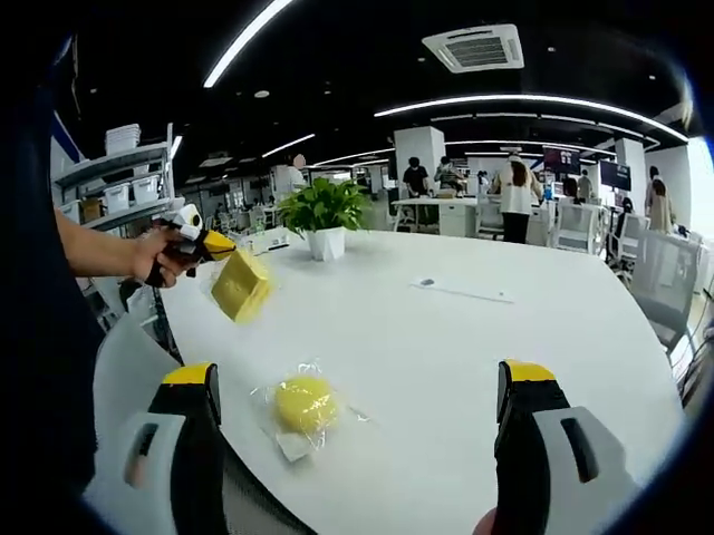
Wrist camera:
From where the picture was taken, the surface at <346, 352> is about 0.397 m away.
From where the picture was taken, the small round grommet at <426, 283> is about 0.638 m away.
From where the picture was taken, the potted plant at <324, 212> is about 0.850 m away.
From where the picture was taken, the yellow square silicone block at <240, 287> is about 0.277 m away.
